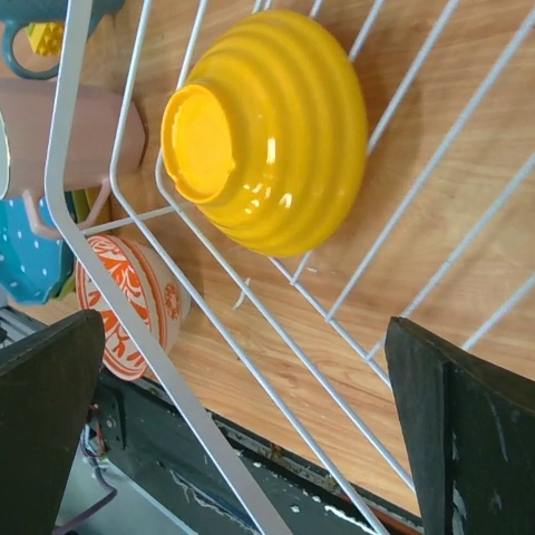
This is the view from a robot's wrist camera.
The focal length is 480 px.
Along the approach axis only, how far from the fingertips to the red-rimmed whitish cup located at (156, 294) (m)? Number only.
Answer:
0.116
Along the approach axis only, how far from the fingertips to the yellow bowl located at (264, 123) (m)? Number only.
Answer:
0.098
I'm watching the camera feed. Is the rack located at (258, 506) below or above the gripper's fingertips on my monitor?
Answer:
below
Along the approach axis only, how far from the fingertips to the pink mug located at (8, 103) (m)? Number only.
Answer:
0.192
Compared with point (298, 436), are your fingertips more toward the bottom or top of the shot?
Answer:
top
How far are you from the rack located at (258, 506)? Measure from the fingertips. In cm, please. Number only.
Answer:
8.9
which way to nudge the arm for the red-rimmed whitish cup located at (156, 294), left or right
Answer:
left
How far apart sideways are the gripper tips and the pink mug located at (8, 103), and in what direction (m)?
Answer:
0.157 left
